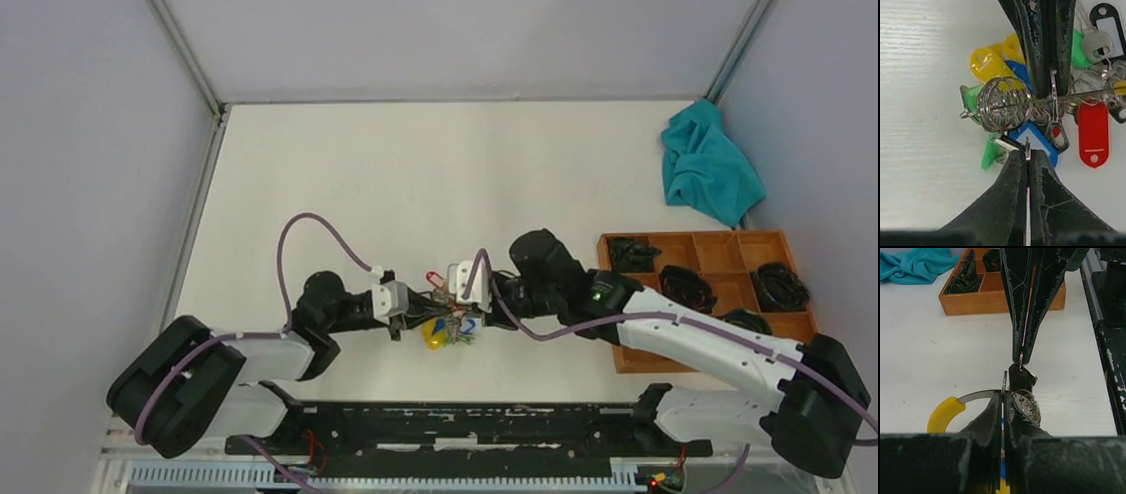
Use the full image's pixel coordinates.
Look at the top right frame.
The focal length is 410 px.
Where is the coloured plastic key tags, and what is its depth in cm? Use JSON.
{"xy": [1094, 136], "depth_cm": 29.2}
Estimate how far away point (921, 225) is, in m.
0.269
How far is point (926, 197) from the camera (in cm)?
27.2
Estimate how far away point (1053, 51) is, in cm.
14.9
